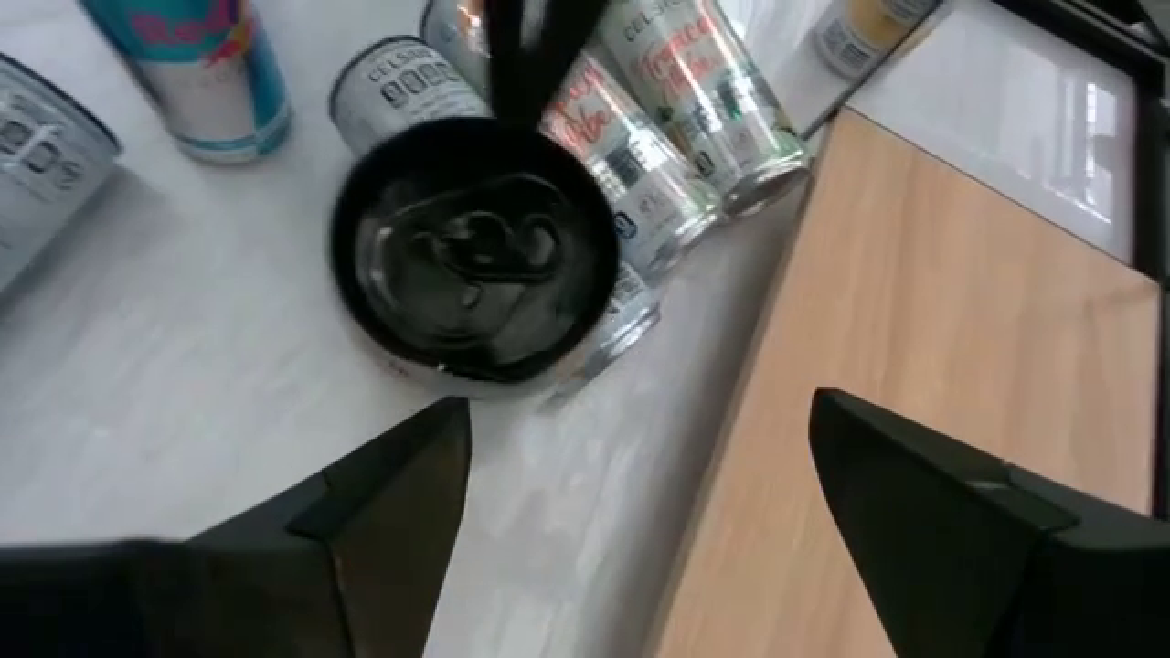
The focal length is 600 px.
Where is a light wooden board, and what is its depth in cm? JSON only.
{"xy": [953, 311], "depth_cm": 27.6}
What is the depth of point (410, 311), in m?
0.105
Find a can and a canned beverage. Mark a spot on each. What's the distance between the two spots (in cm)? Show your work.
Can: at (192, 46), depth: about 19.8 cm
Canned beverage: at (399, 88), depth: about 23.1 cm
Gap in the image plane: about 5.9 cm
Depth gap = 23.1 - 19.8 = 3.3 cm
Distance = sqrt(gap in the image plane^2 + depth gap^2) = sqrt(5.9^2 + 3.3^2) = 6.8 cm
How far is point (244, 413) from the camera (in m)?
0.234
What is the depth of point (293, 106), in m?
0.278
